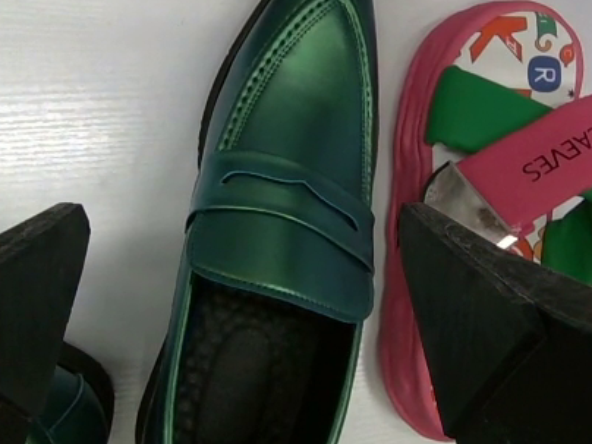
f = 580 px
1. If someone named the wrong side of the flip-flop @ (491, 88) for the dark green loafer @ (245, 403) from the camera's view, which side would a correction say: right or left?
left
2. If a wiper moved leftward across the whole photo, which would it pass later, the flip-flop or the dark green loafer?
the dark green loafer
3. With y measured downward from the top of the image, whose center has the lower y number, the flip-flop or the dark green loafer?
the flip-flop
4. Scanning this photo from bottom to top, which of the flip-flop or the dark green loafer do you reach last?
the flip-flop
